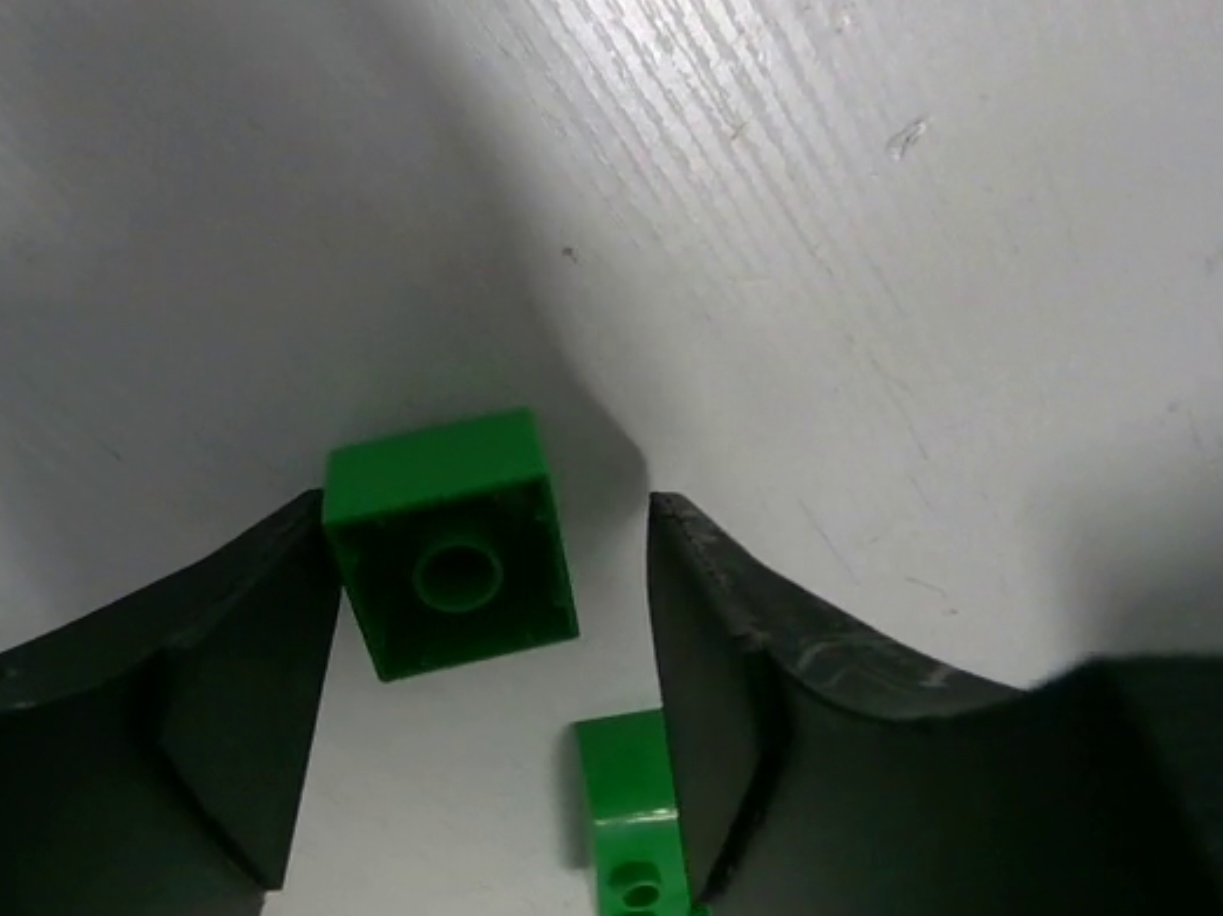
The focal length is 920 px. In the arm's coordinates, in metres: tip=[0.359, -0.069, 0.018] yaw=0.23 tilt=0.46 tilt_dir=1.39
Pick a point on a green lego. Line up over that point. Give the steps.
Green lego: at (448, 547)
Where the gripper would land: (490, 510)
Gap right in the picture: about -0.009 m
Gap up in the picture: about 0.003 m
Picture right, in the arm's axes = (cos(yaw), sin(yaw)) = (cos(0.23), sin(0.23)) = (0.974, 0.228)
Picture up, in the arm's axes = (-sin(yaw), cos(yaw)) = (-0.228, 0.974)
Move = gap right * picture right + gap up * picture up = -0.009 * (0.974, 0.228) + 0.003 * (-0.228, 0.974) = (-0.009, 0.001) m
New position = tip + move = (0.359, -0.069) + (-0.009, 0.001) = (0.350, -0.068) m
Length of the move = sqrt((-0.009)^2 + 0.001^2) = 0.009 m
Already lined up (within 0.02 m)? 0.009 < 0.02, so yes
